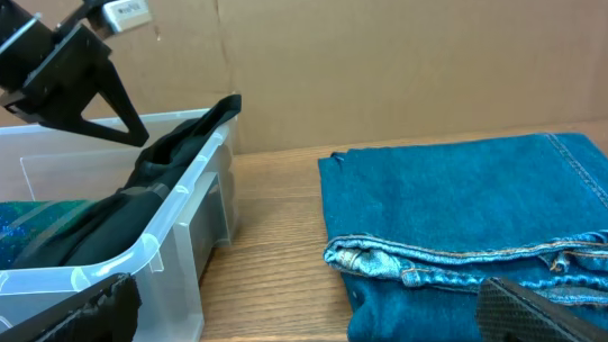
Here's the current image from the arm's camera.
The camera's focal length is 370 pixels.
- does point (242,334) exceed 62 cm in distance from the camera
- nope
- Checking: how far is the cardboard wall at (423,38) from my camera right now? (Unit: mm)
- About 575 mm.
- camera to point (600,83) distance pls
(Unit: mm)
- Estimated at 613 mm.
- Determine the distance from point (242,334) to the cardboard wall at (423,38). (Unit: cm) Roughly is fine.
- ~50 cm
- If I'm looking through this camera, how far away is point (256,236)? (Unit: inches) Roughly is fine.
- Roughly 17 in.
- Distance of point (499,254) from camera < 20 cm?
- nope
